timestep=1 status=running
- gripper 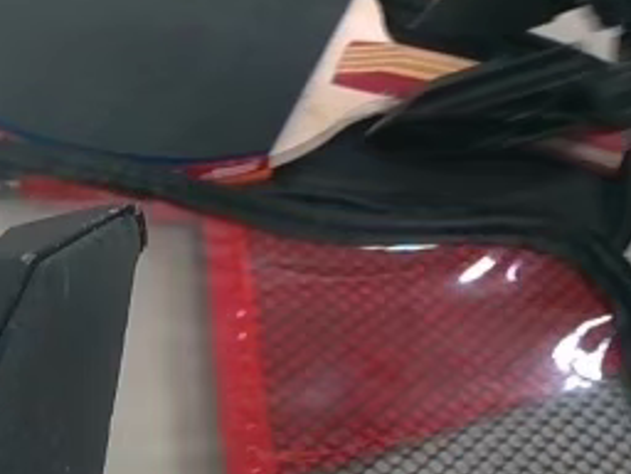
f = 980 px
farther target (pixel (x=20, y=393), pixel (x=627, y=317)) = Pixel (x=627, y=317).
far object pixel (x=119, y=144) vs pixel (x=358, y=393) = Pixel (x=119, y=144).
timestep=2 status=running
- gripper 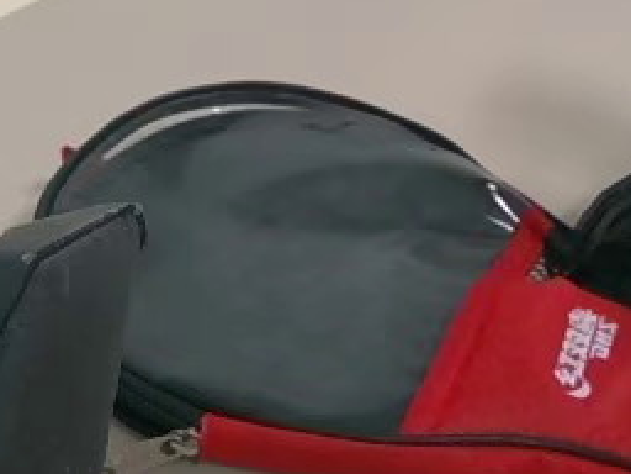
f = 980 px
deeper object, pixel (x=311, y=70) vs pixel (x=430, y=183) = Pixel (x=311, y=70).
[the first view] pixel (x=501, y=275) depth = 26.7 centimetres.
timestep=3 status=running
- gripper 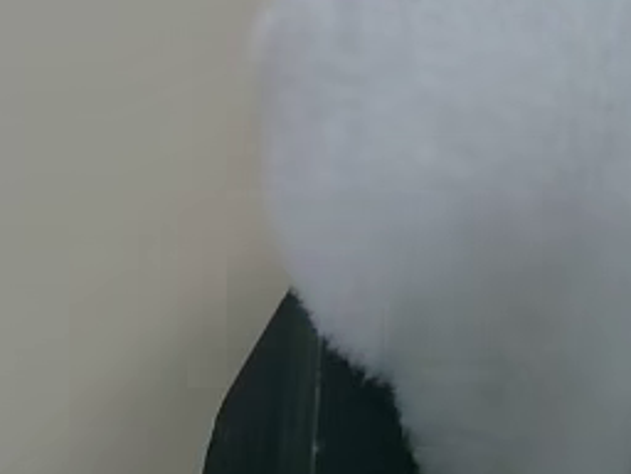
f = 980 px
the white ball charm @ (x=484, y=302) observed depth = 6.4 centimetres.
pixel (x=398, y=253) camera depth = 6.6 centimetres.
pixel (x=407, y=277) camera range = 6.5 centimetres.
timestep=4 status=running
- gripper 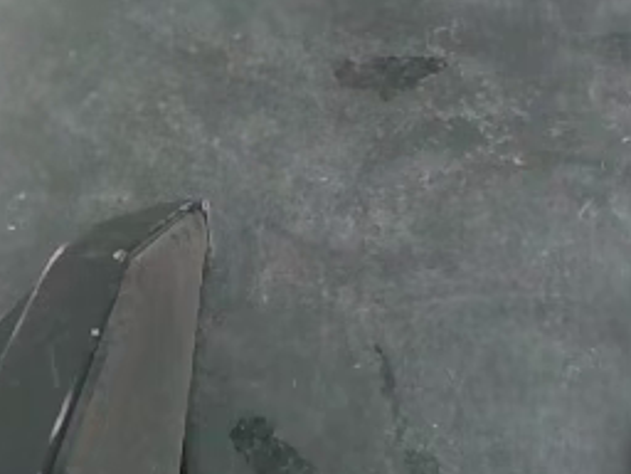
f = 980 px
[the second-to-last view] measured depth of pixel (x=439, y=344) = 6.4 centimetres.
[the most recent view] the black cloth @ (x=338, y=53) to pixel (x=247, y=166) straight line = 2.1 centimetres.
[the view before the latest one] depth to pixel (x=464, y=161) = 6.4 centimetres.
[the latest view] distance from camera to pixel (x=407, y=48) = 12.8 centimetres.
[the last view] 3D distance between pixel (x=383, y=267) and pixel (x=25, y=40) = 5.7 centimetres.
